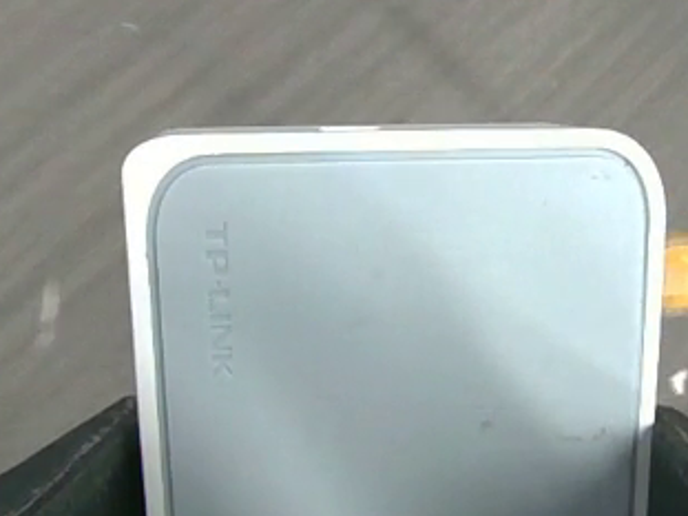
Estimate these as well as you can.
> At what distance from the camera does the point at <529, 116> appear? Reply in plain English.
I'd say 15.2 inches.
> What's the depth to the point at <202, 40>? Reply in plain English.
I'd estimate 14.6 inches.
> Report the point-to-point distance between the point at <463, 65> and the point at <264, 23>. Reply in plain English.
About 3.2 inches, straight-line.
